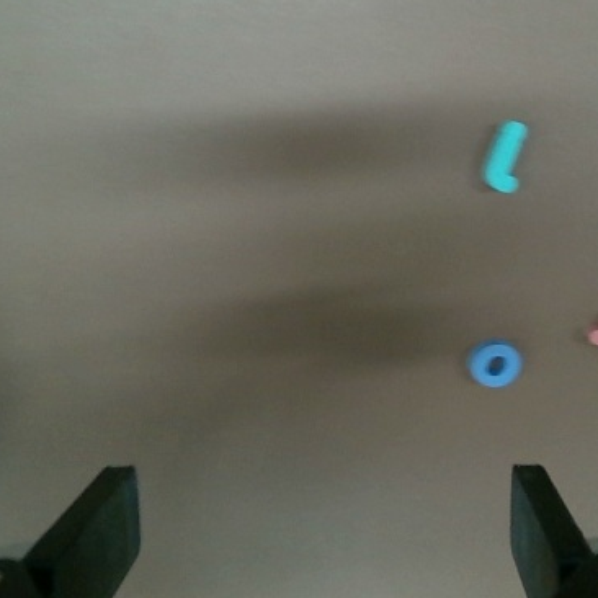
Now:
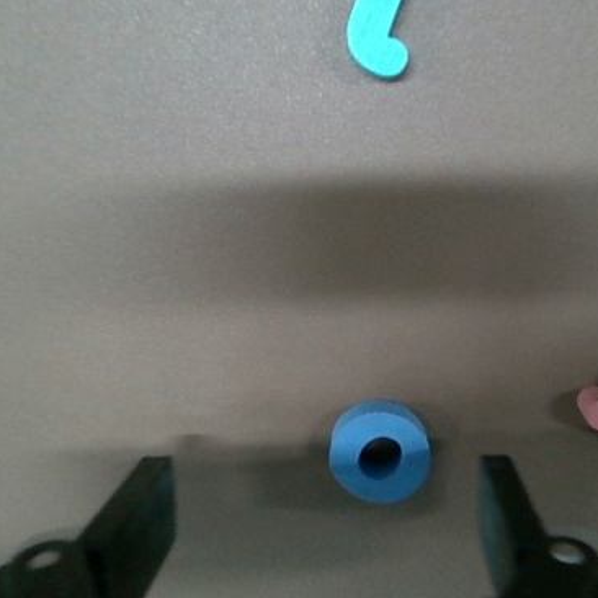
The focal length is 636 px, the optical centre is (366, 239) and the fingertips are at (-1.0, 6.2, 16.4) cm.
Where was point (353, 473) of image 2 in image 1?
[482, 373]
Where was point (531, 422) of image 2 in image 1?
[563, 343]
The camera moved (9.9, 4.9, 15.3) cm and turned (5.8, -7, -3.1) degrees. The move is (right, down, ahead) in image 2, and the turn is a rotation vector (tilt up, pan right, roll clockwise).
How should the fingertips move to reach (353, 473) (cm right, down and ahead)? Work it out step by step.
Same point in image 1: (482, 373)
Lens distortion: small
Corrected for the turn = (482, 373) rotated by (-5.8, 7, 3.1) degrees = (559, 456)
Shift in x = 559 − 353 = 206 px
Pixels from centre = 559 − 366 = 193 px
Depth = (focal length × move right − pixels from centre × move ahead) ÷ shift = (636 × 9.9 − 193 × 15.3) ÷ 206 = (6296.4 − 2952.9) ÷ 206 = 3343.5 ÷ 206 = 16.2 cm
Right of the camera = (x − centre x) × depth ÷ focal length = (353 − 366) × 16.2 ÷ 636 = -0.3 cm
Down from the camera = (y − centre y) × depth ÷ focal length = (473 − 239) × 16.2 ÷ 636 = 6.0 cm
From the fingertips = (right, down, depth) − fingertips = (-0.3, 6.0, 16.2) − (-1.0, 6.2, 16.4) = (0.7, -0.2, -0.2) cm
Between the fingers? yes
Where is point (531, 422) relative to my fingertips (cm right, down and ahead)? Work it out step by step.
Same point in image 1: (563, 343)
Lens distortion: small
Corrected for the turn = (563, 343) rotated by (-5.8, 7, 3.1) degrees = (650, 431)
Shift in x = 650 − 531 = 119 px
Pixels from centre = 650 − 366 = 284 px
Depth = (focal length × move right − pixels from centre × move ahead) ÷ shift = (636 × 9.9 − 284 × 15.3) ÷ 119 = (6296.4 − 4345.2) ÷ 119 = 1951.2 ÷ 119 = 16.4 cm
Right of the camera = (x − centre x) × depth ÷ focal length = (531 − 366) × 16.4 ÷ 636 = 4.3 cm
Down from the camera = (y − centre y) × depth ÷ focal length = (422 − 239) × 16.4 ÷ 636 = 4.7 cm
From the fingertips = (right, down, depth) − fingertips = (4.3, 4.7, 16.4) − (-1.0, 6.2, 16.4) = (5.3, -1.5, 0.0) cm
Between the fingers? no
